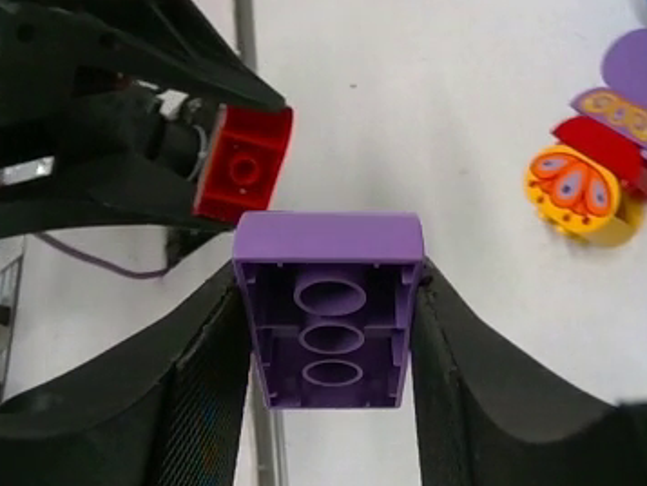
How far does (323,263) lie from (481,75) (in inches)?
15.70

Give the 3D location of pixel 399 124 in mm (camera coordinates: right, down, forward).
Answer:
(59, -92, 545)

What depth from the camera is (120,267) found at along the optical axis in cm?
80.1

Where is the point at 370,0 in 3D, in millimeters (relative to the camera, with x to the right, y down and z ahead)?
(42, -214, 614)

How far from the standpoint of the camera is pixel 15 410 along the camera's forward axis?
0.241 ft

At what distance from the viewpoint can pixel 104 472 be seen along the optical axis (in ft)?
0.206

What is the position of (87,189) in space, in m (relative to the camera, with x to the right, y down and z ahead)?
(-0.111, -0.026, 0.342)

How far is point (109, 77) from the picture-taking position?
1.137 feet

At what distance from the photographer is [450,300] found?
0.116m

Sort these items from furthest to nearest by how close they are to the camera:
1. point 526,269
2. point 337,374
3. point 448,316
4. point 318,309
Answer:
point 526,269 → point 337,374 → point 318,309 → point 448,316

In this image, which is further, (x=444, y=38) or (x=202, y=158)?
(x=202, y=158)

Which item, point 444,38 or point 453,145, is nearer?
point 453,145

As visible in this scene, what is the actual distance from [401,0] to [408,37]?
0.134ft

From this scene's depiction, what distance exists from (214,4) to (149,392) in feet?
2.613

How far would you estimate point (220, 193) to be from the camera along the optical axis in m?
0.333

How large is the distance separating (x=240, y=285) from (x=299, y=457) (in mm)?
427

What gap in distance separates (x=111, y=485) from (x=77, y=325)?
843mm

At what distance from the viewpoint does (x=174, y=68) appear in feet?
0.999

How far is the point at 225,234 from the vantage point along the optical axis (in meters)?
0.676

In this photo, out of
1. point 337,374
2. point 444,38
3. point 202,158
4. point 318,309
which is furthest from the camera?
point 202,158

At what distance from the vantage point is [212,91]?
12.32 inches

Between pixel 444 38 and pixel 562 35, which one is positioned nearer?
pixel 562 35
